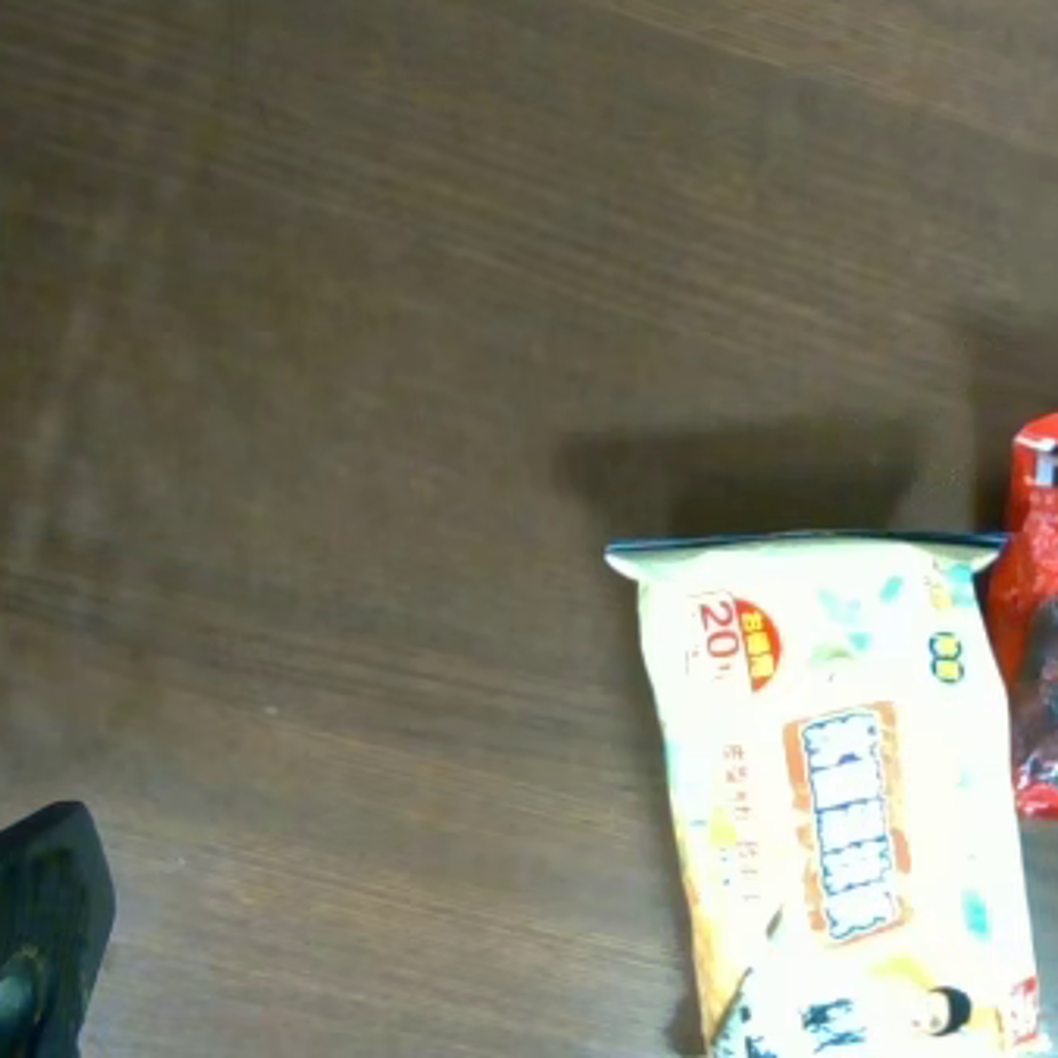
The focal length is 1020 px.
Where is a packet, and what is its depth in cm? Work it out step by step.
Location: (831, 693)
Endpoints: (676, 810), (1006, 780)
Size in the image = √((1006 - 676)² + (810 - 780)²) = 331 px
Real size ≈ 11.4 cm
Distance from the camera = focal length · real size / size in the image = 1020 · 11.4 / 331 = 35.1 cm
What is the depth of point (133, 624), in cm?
36.2
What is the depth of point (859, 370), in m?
0.383
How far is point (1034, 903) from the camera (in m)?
0.396
